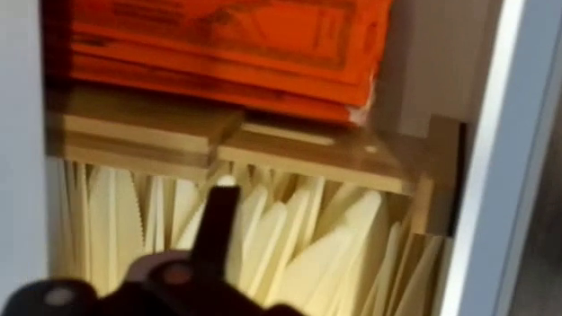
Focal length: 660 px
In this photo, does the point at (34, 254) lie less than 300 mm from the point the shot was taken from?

Yes.

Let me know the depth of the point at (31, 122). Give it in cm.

15.4

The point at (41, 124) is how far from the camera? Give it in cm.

15.8

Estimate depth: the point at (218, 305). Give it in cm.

10.4

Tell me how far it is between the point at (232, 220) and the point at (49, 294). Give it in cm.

4.3

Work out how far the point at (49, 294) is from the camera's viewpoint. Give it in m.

0.107

